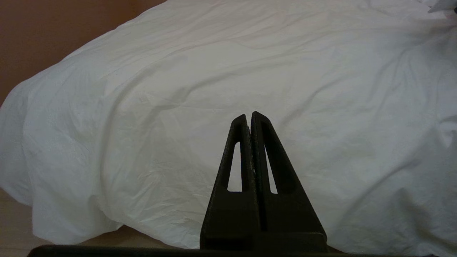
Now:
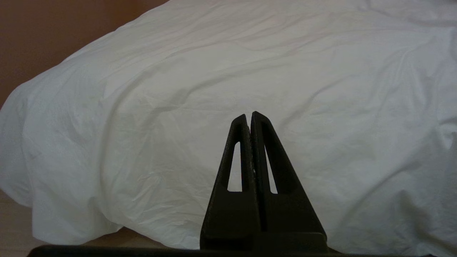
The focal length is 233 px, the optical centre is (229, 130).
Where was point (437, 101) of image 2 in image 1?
[436, 100]
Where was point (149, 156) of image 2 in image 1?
[149, 154]
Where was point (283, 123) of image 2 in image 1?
[283, 122]
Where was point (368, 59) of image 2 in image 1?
[368, 58]
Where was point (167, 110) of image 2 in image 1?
[168, 108]
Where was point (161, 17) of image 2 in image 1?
[161, 16]
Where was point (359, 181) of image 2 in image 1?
[359, 179]
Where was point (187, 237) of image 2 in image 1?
[187, 235]
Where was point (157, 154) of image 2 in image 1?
[157, 152]
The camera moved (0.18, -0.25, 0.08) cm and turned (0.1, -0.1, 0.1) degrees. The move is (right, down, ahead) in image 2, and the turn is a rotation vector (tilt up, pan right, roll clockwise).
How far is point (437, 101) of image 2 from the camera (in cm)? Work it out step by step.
Same point in image 1: (436, 100)
Lens distortion: small
Without the rotation = (436, 100) rotated by (-0.1, 0.1, -0.1) degrees = (437, 100)
Parallax in y = 100 - 101 = -1 px, too small to triangulate
Estimated depth ≈ 39.2 cm
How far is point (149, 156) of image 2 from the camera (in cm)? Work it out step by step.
Same point in image 1: (149, 154)
Lens distortion: small
Without the rotation = (149, 154) rotated by (-0.1, 0.1, -0.1) degrees = (149, 155)
Parallax in y = 155 - 156 = -1 px, too small to triangulate
Estimated depth ≈ 48.6 cm
